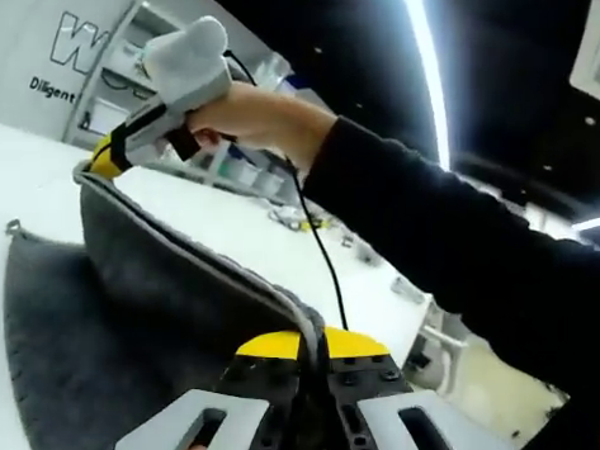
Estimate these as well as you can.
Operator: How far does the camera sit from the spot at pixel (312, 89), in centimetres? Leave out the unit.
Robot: 417.2
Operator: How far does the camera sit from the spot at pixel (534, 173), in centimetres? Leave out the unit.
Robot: 330.6
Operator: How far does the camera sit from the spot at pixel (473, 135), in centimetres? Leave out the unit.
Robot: 346.1
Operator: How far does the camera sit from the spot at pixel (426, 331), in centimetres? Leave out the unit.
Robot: 74.2
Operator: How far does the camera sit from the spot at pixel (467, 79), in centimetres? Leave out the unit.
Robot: 235.4
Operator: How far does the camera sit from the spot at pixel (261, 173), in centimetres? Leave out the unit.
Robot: 343.6
